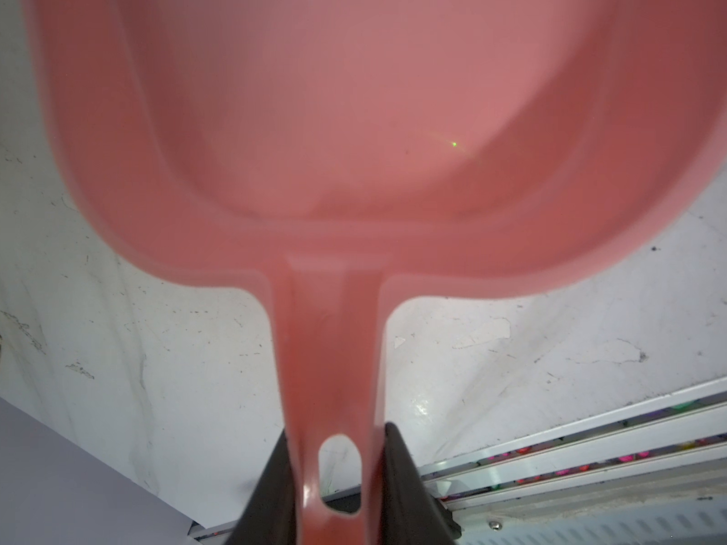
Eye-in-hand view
the point at [135, 336] depth from viewpoint:
22 centimeters
camera depth of the point at [27, 513]:
34 centimeters
real distance the point at [473, 516] to the point at [27, 513]:
50 centimeters
range the point at [135, 336] to the point at [525, 445]:
29 centimeters
point-to-point distance the point at [227, 502]–the point at [28, 100]:
40 centimeters
